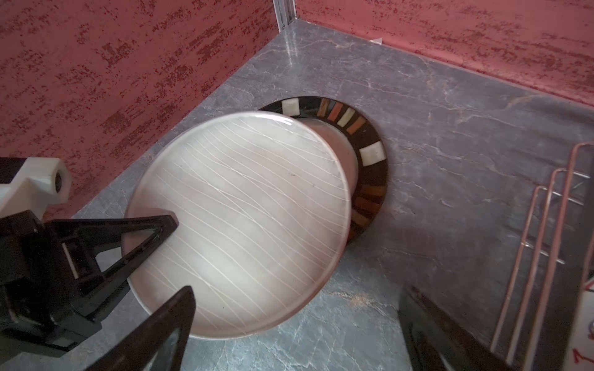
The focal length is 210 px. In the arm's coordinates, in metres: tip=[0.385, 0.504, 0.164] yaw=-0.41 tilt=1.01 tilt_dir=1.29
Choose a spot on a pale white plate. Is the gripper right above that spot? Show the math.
Pale white plate: at (248, 178)
Where the gripper would land: (309, 303)
Offset right in the picture ≈ -0.060 m
Offset up in the picture ≈ 0.109 m
Picture right, in the arm's axes = (cos(yaw), sin(yaw)) = (cos(-0.41), sin(-0.41)) = (0.917, -0.399)
Picture up, in the arm's axes = (-sin(yaw), cos(yaw)) = (0.399, 0.917)
Move = offset right × picture right + offset up × picture up = -0.060 × (0.917, -0.399) + 0.109 × (0.399, 0.917) = (-0.012, 0.124) m
Target = tip + move = (0.385, 0.504) + (-0.012, 0.124) = (0.373, 0.628) m
Length of the move = √((-0.012)² + 0.124²) = 0.125 m
Lined up (within 0.02 m)? 0.125 ≥ 0.02, so no
